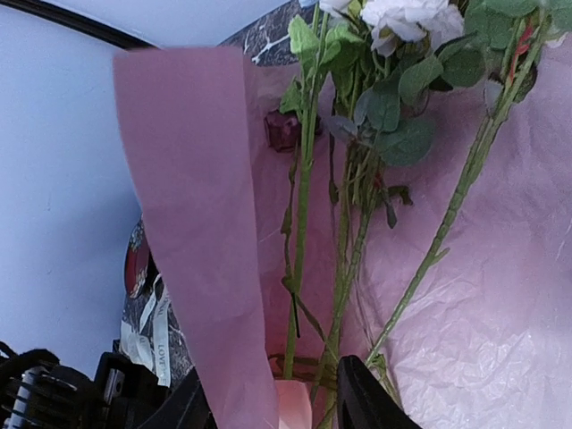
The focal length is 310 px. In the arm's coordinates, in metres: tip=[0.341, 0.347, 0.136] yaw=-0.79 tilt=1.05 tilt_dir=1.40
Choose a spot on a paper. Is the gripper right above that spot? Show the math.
Paper: pixel (479, 350)
Where the gripper would land: (416, 338)
Error right in the picture ≈ 0.042 m
Error up in the picture ≈ -0.011 m
Picture right, in the arm's axes = (cos(yaw), sin(yaw)) = (cos(-0.79), sin(-0.79)) = (0.704, -0.710)
Picture up, in the arm's axes = (-sin(yaw), cos(yaw)) = (0.710, 0.704)
Move = error right × picture right + error up × picture up = 0.042 × (0.704, -0.710) + (-0.011) × (0.710, 0.704) = (0.022, -0.038) m
Target = tip + move = (0.341, 0.347) + (0.022, -0.038) = (0.363, 0.309) m
Length of the move = √(0.022² + (-0.038)²) = 0.044 m
Lined up (within 0.02 m)? 0.044 ≥ 0.02, so no
